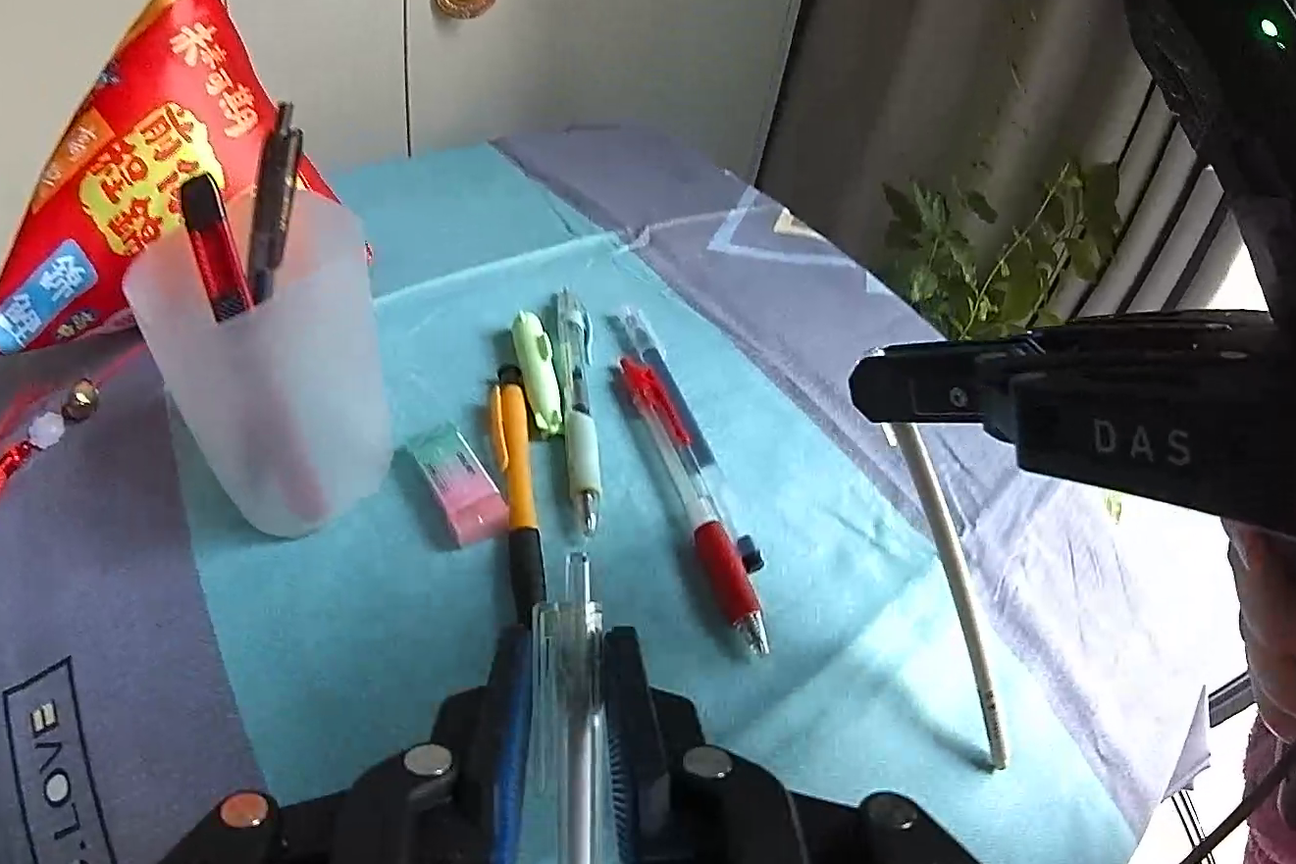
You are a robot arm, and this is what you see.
if the fingers only open to 9 mm, is the pink-green eraser too wide for them? -> yes
Find the pink-green eraser in the image. Is the red pouch to the right or left of it? -> left
To bring the frosted cup over to the red pouch, does the robot need to move it down or up in the image? -> up
